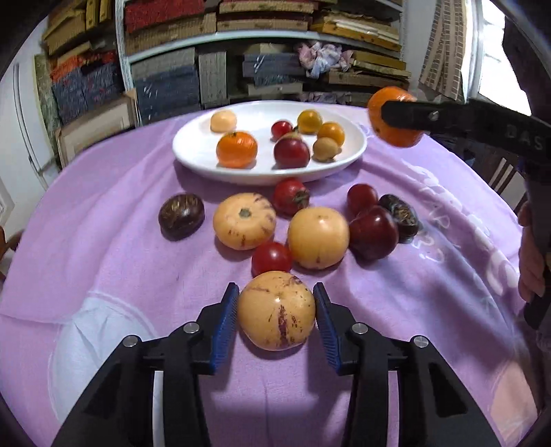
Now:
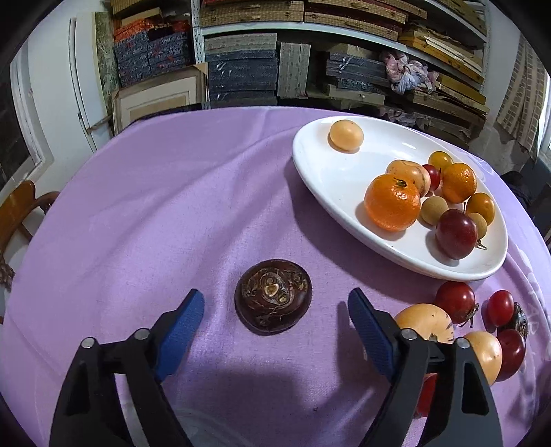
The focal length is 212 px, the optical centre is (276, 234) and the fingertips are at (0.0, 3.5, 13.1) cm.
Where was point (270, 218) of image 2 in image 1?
[162, 187]
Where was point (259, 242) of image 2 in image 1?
[153, 200]
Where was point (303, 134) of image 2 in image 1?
[183, 129]
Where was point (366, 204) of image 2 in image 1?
[217, 156]
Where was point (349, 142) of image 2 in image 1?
[224, 125]
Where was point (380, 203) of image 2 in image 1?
[221, 151]
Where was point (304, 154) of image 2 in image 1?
[180, 141]
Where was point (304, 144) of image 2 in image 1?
[185, 136]
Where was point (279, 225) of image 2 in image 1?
[166, 188]
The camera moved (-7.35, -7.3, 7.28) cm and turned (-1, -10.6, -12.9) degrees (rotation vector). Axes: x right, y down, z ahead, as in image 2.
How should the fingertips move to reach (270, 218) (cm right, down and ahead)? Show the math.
Same point in image 1: (162, 187)
Lens distortion: too large to triangulate
Estimated depth ≈ 16.1 cm
Right of the camera = (x − centre x) × depth ÷ focal length = (270 − 276) × 16.1 ÷ 212 = -0.5 cm
Down from the camera = (y − centre y) × depth ÷ focal length = (218 − 234) × 16.1 ÷ 212 = -1.2 cm
Offset = (right, down, depth) − fingertips = (-0.5, -1.2, 16.1) − (0.0, 3.5, 13.1) = (-0.5, -4.7, 3.0) cm
If I closed now, would that point be between the fingertips? no
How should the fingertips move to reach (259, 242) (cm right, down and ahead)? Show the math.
Same point in image 1: (153, 200)
Lens distortion: too large to triangulate
Estimated depth ≈ 14.9 cm
Right of the camera = (x − centre x) × depth ÷ focal length = (259 − 276) × 14.9 ÷ 212 = -1.2 cm
Down from the camera = (y − centre y) × depth ÷ focal length = (242 − 234) × 14.9 ÷ 212 = 0.6 cm
Offset = (right, down, depth) − fingertips = (-1.2, 0.6, 14.9) − (0.0, 3.5, 13.1) = (-1.2, -2.9, 1.8) cm
If I closed now, would that point be between the fingertips? no
